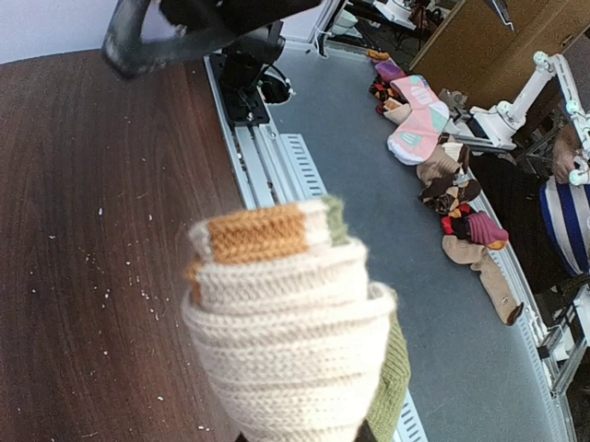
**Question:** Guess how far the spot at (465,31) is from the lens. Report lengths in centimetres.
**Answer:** 202.4 cm

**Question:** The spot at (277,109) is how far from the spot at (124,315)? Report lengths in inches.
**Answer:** 15.9 in

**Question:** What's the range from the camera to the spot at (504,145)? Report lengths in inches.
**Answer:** 31.4 in

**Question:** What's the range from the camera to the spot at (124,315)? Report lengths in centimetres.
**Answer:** 28.3 cm

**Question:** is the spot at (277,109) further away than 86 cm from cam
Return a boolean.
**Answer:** False

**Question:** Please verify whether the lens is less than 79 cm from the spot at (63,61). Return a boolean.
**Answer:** True

